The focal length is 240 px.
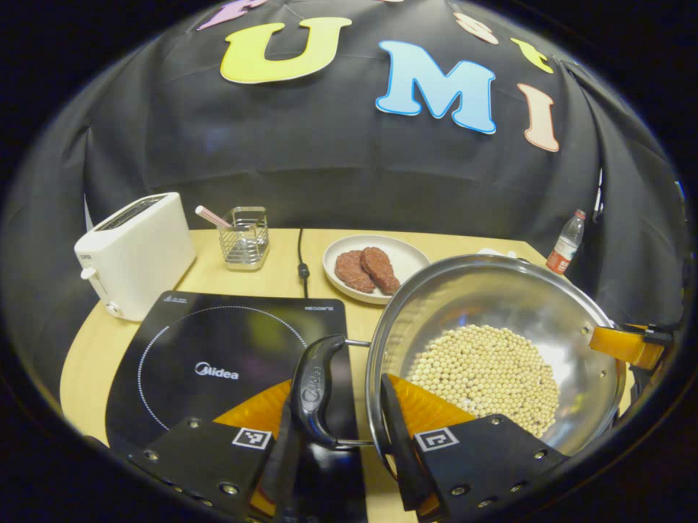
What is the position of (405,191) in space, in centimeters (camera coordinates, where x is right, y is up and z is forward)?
(15.9, 22.5, 61.5)

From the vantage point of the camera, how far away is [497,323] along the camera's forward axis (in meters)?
0.23

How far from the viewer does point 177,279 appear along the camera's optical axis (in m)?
0.35

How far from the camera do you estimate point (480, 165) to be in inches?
22.72

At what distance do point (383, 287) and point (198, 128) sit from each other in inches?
24.49

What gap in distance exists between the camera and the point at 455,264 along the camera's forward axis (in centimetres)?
20.5

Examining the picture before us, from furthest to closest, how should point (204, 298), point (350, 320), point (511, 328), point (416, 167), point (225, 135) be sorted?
point (416, 167), point (225, 135), point (350, 320), point (204, 298), point (511, 328)

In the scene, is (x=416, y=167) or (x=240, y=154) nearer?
(x=240, y=154)

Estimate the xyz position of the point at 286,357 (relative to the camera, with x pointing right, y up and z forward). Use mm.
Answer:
(-65, -114, 218)

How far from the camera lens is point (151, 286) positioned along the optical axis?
0.895 ft

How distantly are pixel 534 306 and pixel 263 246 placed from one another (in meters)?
0.48

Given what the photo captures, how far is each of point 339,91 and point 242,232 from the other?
440mm

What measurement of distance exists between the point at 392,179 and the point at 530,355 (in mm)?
557

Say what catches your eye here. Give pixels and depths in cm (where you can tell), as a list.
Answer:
- white toaster [136,254]
- black induction cooktop [209,356]: 20.1 cm
- steel pot [499,305]: 22.8 cm
- wire holder [243,238]

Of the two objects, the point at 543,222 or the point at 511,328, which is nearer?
the point at 511,328

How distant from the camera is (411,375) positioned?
0.587 feet

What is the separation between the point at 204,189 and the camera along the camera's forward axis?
1.682ft

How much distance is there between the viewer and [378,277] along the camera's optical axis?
1.341ft
